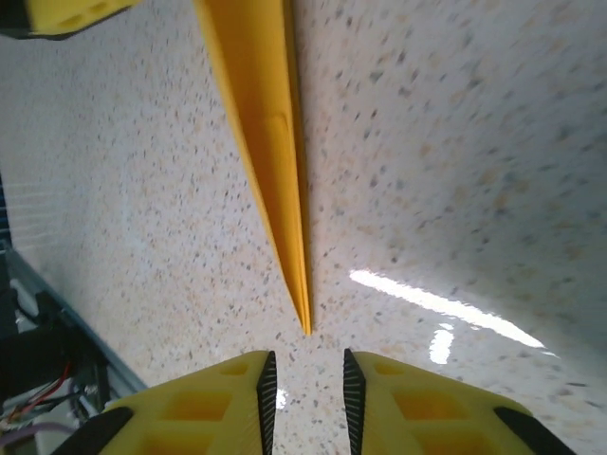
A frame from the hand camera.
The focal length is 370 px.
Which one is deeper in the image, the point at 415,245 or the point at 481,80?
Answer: the point at 415,245
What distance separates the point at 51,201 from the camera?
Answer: ~39.3 cm
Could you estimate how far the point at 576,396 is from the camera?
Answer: ~9.8 cm
